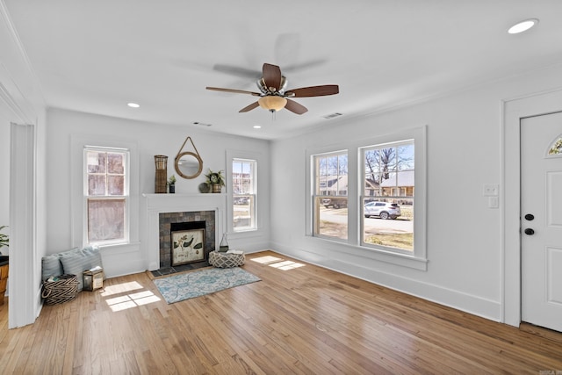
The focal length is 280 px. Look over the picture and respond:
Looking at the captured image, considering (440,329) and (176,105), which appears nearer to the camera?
(440,329)

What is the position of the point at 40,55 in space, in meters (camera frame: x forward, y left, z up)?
(2.31, 2.02, 1.11)

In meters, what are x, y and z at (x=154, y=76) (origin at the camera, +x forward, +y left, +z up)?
(2.74, 1.25, 1.10)

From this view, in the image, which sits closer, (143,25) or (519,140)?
(143,25)

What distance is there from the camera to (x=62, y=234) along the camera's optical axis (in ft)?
12.8

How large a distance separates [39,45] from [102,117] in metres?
2.21

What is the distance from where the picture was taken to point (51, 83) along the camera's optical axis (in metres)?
2.91

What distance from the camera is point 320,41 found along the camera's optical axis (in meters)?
2.11

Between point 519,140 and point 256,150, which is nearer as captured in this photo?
point 519,140

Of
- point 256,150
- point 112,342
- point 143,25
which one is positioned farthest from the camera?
point 256,150

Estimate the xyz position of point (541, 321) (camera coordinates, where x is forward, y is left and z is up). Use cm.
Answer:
(264, -250, -129)

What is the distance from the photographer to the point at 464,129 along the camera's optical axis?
3088 millimetres

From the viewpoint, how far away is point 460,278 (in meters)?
3.13

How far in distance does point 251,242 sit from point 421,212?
3498mm

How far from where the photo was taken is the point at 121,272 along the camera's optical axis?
4332mm

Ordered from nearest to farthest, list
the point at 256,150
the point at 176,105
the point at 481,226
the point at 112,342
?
the point at 112,342 → the point at 481,226 → the point at 176,105 → the point at 256,150

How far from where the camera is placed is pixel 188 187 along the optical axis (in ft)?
16.5

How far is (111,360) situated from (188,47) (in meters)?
2.59

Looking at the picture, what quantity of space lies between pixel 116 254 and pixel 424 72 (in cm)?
479

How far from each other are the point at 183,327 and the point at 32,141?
2413mm

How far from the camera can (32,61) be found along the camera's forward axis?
7.91ft

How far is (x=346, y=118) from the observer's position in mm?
4340

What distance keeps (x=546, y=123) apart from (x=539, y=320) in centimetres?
188
